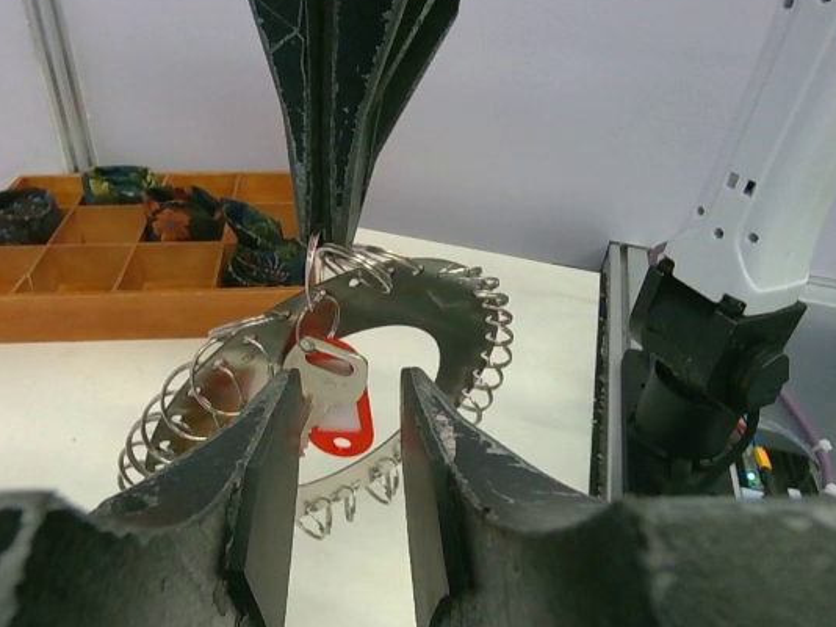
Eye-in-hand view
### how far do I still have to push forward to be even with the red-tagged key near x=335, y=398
1 cm or so.

